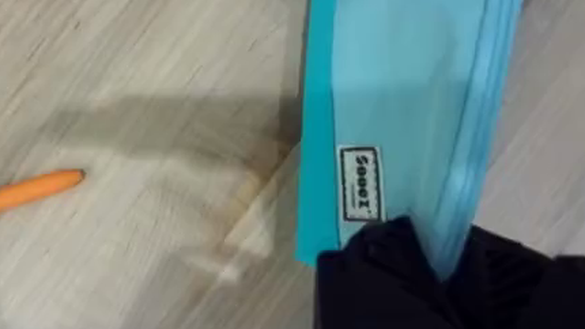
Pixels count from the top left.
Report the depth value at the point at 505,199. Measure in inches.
Roughly 10.5 inches
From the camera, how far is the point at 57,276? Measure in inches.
Roughly 9.4 inches
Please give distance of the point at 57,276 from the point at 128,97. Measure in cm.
Roughly 9.3 centimeters
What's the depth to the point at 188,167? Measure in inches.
Roughly 9.7 inches
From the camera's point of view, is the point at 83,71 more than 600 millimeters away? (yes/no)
No
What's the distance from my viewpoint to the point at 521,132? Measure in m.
Roughly 0.269 meters
